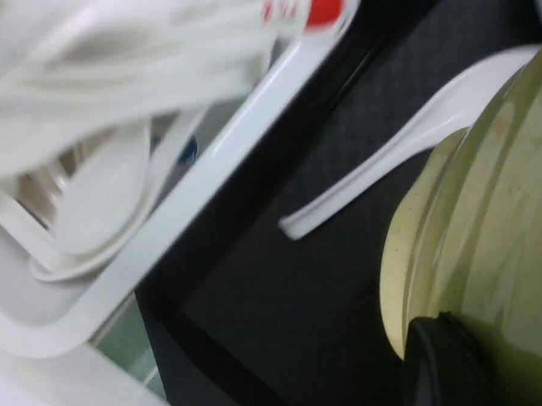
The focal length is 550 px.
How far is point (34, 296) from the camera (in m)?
0.268
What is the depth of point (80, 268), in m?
0.292
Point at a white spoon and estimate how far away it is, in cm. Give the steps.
Position in the image: (398, 151)
Opposite edges: (293, 240), (532, 44)
Apparent size = √((532 − 293)² + (240 − 44)²) = 309 px
Actual size ≈ 16.6 cm
Distance = focal length × actual size ÷ apparent size = 550 × 16.6 ÷ 309 = 29.5 cm
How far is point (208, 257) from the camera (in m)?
0.312
